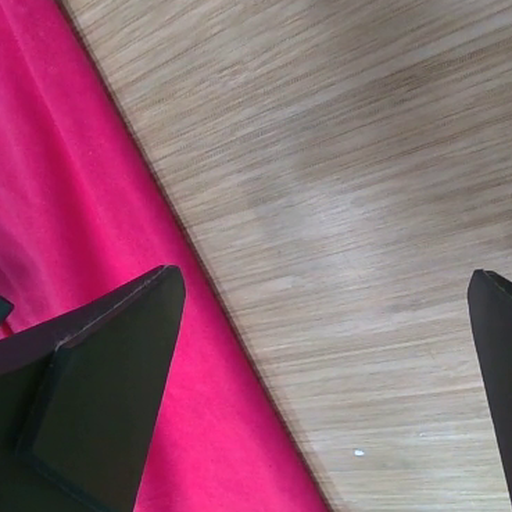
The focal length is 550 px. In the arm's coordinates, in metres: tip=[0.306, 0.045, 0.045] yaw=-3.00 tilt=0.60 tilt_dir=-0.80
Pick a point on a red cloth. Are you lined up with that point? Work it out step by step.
Red cloth: pixel (22, 193)
Where the gripper would land if it went straight down: (361, 233)
Error right in the picture ≈ -0.140 m
Error up in the picture ≈ -0.002 m
Picture right, in the arm's axes = (cos(yaw), sin(yaw)) = (cos(-3.00), sin(-3.00)) = (-0.990, -0.141)
Picture up, in the arm's axes = (-sin(yaw), cos(yaw)) = (0.141, -0.990)
Move = error right × picture right + error up × picture up = -0.140 × (-0.990, -0.141) + (-0.002) × (0.141, -0.990) = (0.138, 0.022) m
New position = tip + move = (0.306, 0.045) + (0.138, 0.022) = (0.444, 0.067) m
Length of the move = √(0.138² + 0.022²) = 0.140 m
Lined up (within 0.02 m)? 0.140 ≥ 0.02, so no
